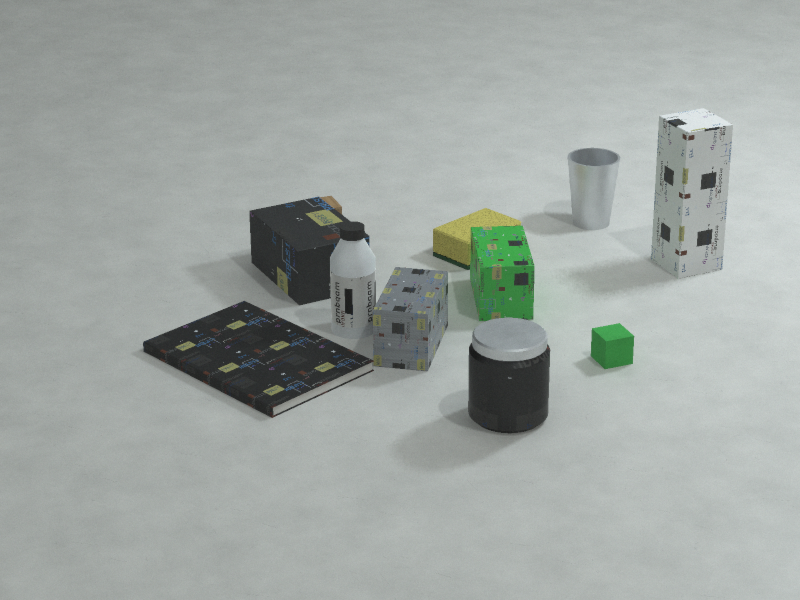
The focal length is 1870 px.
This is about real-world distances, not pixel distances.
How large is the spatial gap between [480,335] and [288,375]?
9.77 inches

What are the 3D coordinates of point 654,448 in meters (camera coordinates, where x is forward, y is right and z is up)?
(2.025, 0.276, -0.161)

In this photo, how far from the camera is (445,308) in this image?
2.27 m

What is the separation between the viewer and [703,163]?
2360 millimetres

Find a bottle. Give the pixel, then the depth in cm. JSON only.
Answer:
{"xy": [352, 283], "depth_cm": 223.5}

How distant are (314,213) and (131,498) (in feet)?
1.99

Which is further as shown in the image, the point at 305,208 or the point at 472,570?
the point at 305,208

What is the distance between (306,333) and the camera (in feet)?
7.39

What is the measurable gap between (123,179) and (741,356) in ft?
3.26

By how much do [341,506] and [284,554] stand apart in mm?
104

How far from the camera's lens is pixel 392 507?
1920 millimetres

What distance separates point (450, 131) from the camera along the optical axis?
291.4cm

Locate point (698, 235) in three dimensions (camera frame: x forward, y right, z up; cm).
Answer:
(240.3, 38.4, 8.3)

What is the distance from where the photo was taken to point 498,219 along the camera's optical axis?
249.6 centimetres

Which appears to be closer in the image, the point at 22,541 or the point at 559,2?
the point at 22,541

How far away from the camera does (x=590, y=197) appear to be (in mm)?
2535

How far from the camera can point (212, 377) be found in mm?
2153

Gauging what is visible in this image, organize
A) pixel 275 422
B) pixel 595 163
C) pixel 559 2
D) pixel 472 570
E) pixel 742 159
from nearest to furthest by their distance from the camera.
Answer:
1. pixel 472 570
2. pixel 275 422
3. pixel 595 163
4. pixel 742 159
5. pixel 559 2
